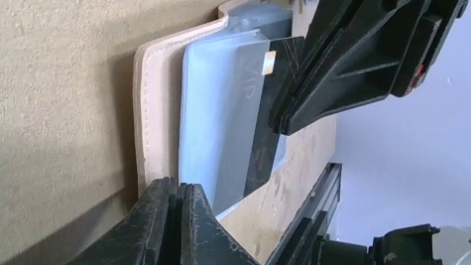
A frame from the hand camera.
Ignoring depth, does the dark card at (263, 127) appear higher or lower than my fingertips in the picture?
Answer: higher
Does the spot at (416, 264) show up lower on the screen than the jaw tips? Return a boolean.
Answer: true
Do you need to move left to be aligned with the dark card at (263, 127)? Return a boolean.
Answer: false
